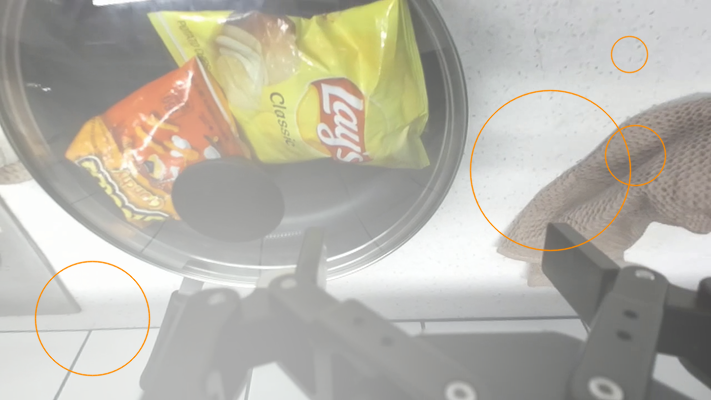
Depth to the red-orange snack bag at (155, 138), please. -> 25.5 centimeters
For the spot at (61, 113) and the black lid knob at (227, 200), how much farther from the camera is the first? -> 4.8 centimeters
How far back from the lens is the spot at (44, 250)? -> 40.4 centimeters
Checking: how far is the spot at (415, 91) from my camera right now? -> 24.2 centimeters
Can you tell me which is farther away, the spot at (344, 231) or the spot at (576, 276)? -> The spot at (344, 231)
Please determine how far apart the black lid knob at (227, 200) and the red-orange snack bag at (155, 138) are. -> 8.3 centimeters
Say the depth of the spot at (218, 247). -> 34.5 centimeters
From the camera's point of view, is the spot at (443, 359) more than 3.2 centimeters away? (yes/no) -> Yes
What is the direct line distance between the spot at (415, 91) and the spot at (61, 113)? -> 22.5 centimeters
